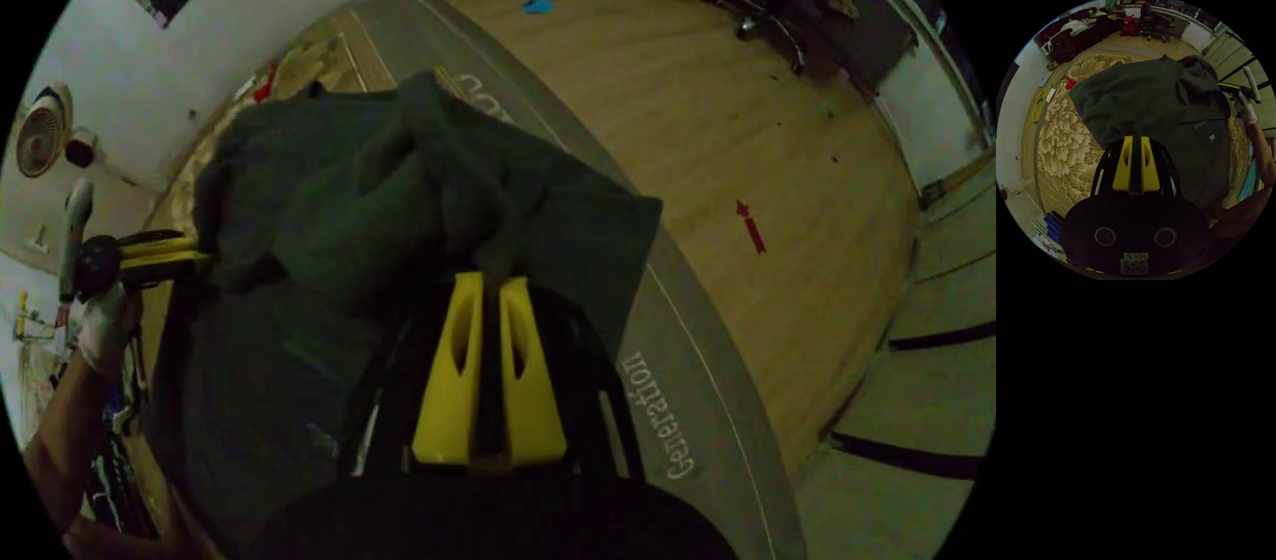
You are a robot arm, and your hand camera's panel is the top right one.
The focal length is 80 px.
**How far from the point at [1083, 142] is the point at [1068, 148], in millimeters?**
That's roughly 63 mm.

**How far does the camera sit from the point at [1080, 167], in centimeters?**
20.8 cm.

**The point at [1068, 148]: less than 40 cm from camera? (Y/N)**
Y

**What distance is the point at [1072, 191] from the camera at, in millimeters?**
It's 203 mm away.

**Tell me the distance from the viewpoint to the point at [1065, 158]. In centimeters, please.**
That's 20.0 cm.

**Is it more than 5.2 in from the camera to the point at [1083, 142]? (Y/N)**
Y

